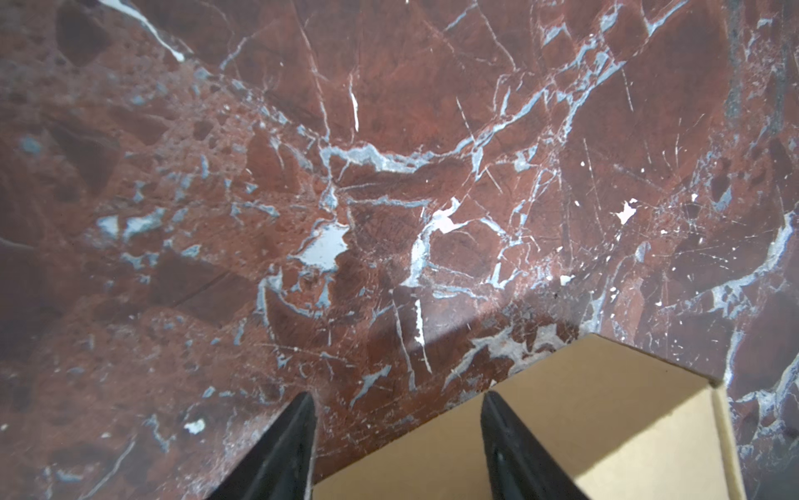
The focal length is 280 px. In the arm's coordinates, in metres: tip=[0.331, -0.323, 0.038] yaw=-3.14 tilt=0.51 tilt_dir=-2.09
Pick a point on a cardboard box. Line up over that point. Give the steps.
Cardboard box: at (667, 445)
Where the gripper would land: (381, 371)
Gap right in the picture: about 0.077 m
Gap up in the picture: about -0.006 m
Picture right, in the arm's axes = (cos(yaw), sin(yaw)) = (cos(-3.14), sin(-3.14)) = (-1.000, -0.002)
Picture up, in the arm's axes = (-sin(yaw), cos(yaw)) = (0.002, -1.000)
Move = gap right * picture right + gap up * picture up = 0.077 * (-1.000, -0.002) + (-0.006) * (0.002, -1.000) = (-0.077, 0.006) m
New position = tip + move = (0.331, -0.323) + (-0.077, 0.006) = (0.254, -0.317) m
Distance to move = sqrt((-0.077)^2 + 0.006^2) = 0.077 m
Lined up to begin with (within 0.02 m)? 0.077 >= 0.02, so no
